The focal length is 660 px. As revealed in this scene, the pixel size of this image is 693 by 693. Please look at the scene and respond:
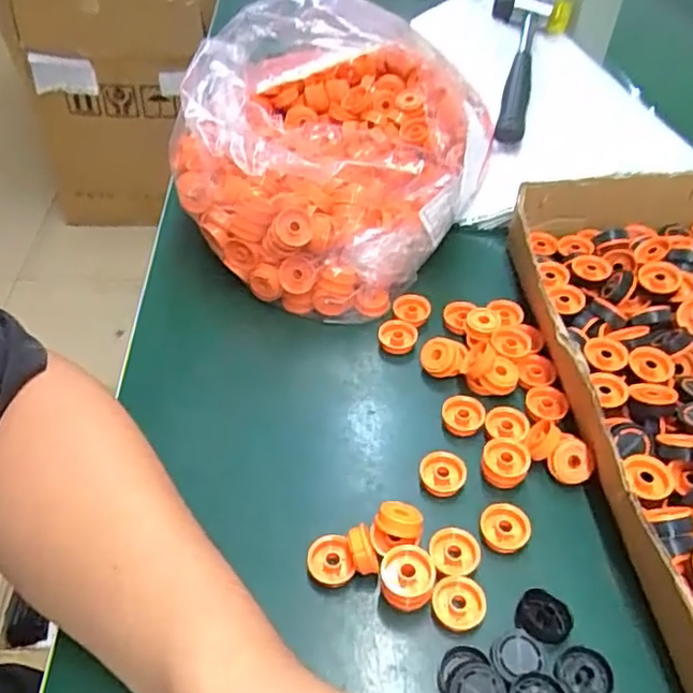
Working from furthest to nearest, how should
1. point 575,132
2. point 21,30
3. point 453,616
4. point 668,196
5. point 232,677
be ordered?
point 21,30
point 575,132
point 668,196
point 453,616
point 232,677

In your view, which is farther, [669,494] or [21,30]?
[21,30]

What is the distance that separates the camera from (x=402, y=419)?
41.6 centimetres

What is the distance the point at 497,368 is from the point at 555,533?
10.5cm

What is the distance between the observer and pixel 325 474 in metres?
0.384

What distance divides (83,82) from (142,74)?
0.136m

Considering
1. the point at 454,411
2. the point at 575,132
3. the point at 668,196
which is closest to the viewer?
the point at 454,411

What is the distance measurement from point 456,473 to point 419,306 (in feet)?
0.442

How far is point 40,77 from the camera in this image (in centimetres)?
159.2

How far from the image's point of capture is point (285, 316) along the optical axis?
47.7 centimetres

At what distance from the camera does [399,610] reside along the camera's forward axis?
32.8 centimetres

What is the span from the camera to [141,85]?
5.217ft

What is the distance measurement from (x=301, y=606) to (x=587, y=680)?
139 mm

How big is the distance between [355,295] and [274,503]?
0.158 m

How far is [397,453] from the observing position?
394 mm

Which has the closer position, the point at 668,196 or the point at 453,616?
the point at 453,616

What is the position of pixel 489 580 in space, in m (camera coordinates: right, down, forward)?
(0.074, 0.121, 0.341)

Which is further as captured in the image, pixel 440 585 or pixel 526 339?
pixel 526 339

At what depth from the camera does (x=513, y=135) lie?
55.9 centimetres

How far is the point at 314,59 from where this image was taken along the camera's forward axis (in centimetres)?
55.8

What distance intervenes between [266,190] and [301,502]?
0.729ft

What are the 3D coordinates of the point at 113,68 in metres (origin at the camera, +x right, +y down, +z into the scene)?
(-0.566, -0.676, 1.601)

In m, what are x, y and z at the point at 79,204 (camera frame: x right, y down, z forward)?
(-0.723, -0.386, 1.789)
